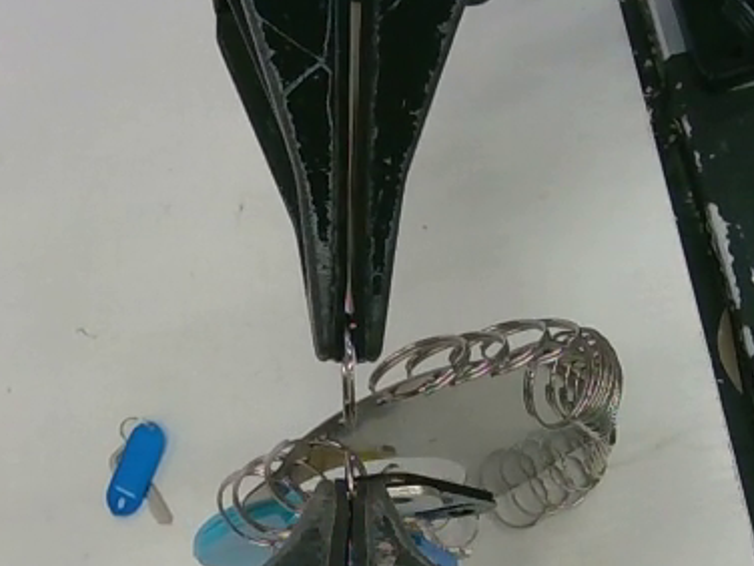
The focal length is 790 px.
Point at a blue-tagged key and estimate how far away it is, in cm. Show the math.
Location: (131, 490)
Opposite edges: (133, 426), (139, 509)
Span in pixels = √((139 − 133)² + (509 − 426)²) = 83 px
Physical span ≈ 4.0 cm
Depth = focal length × physical span / span in pixels = 790 × 4.0 / 83 = 38.1 cm
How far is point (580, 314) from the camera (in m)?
0.324
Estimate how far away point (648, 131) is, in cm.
33.7
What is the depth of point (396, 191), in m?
0.132
